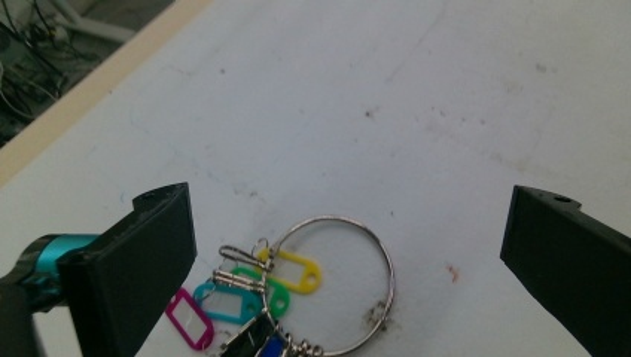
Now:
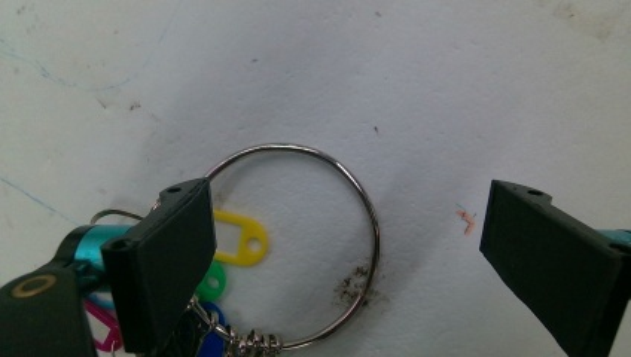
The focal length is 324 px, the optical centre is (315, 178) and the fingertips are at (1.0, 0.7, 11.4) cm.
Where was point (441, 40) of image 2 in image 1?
[428, 169]
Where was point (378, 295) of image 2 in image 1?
[394, 323]
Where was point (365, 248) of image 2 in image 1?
[385, 287]
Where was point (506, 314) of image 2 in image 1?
[493, 350]
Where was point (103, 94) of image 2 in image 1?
[237, 187]
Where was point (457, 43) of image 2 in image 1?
[438, 170]
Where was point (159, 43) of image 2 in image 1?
[274, 164]
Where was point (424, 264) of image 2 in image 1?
[426, 302]
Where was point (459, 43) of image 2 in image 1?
[439, 170]
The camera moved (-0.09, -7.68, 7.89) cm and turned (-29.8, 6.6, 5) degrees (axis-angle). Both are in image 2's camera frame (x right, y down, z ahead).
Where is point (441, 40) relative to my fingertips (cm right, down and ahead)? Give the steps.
In image 1: (428, 169)
Lens distortion: small
Corrected for the turn = (428, 169) rotated by (29.8, -6.6, -5) degrees = (393, -26)
Parallax in y = -26 - 40 = -66 px
Pixels from centre = -26 - 178 = -204 px
Depth = (focal length × move down - pixels from centre × move ahead) / parallax = (324 × (-7.68) - (-204) × 7.89) / (-66) = (-2488.32 - (-1609.56)) / (-66) = -878.76 / (-66) = 13.3 cm
Right of the camera = (x - centre x) × depth / focal length = (441 - 315) × 13.3 / 324 = 5.2 cm
Down from the camera = (y - centre y) × depth / focal length = (40 - 178) × 13.3 / 324 = -5.7 cm
Offset = (right, down, depth) - fingertips = (5.2, -5.7, 13.3) - (1.0, 0.7, 11.4) = (4.2, -6.4, 1.9) cm
Between the fingers? no
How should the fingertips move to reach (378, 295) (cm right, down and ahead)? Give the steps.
In image 1: (394, 323)
Lens distortion: small
Corrected for the turn = (394, 323) rotated by (29.8, -6.6, -5) degrees = (354, 140)
Parallax in y = 140 - 295 = -155 px
Pixels from centre = 140 - 178 = -38 px
Depth = (focal length × move down - pixels from centre × move ahead) / parallax = (324 × (-7.68) - (-38) × 7.89) / (-155) = (-2488.32 - (-299.82)) / (-155) = -2188.5 / (-155) = 14.1 cm
Right of the camera = (x - centre x) × depth / focal length = (378 - 315) × 14.1 / 324 = 2.7 cm
Down from the camera = (y - centre y) × depth / focal length = (295 - 178) × 14.1 / 324 = 5.1 cm
Offset = (right, down, depth) - fingertips = (2.7, 5.1, 14.1) - (1.0, 0.7, 11.4) = (1.7, 4.4, 2.7) cm
Between the fingers? no
